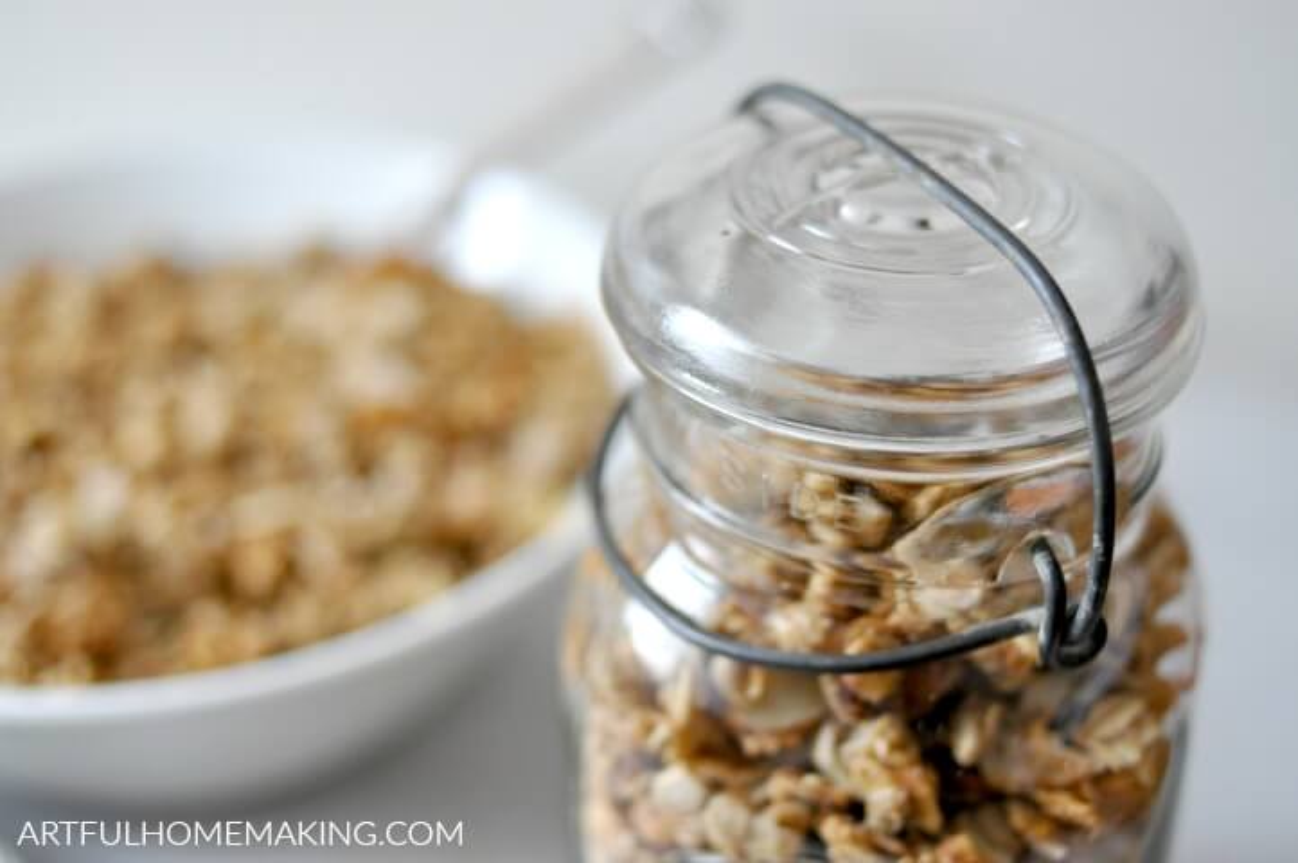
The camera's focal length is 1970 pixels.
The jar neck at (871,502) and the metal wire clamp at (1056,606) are 2.8 centimetres apart.
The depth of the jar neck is 25.9 centimetres.
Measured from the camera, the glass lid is 25.2 centimetres away.
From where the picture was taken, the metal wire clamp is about 24.5 centimetres away.
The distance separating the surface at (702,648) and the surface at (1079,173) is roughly 8.5 centimetres.
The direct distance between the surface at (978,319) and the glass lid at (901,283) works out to 1.1 centimetres.
